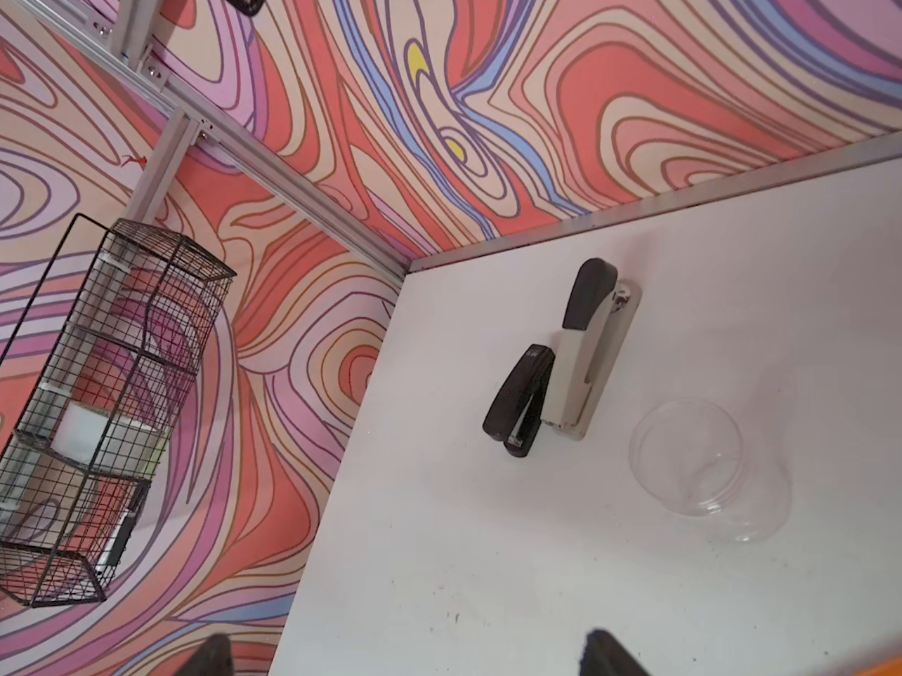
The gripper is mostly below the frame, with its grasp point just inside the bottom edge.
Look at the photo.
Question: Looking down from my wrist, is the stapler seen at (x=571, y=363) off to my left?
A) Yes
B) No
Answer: B)

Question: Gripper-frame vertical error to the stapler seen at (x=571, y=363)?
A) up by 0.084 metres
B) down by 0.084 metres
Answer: B)

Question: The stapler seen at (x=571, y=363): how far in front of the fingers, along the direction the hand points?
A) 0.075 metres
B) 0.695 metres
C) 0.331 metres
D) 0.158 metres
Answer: C)

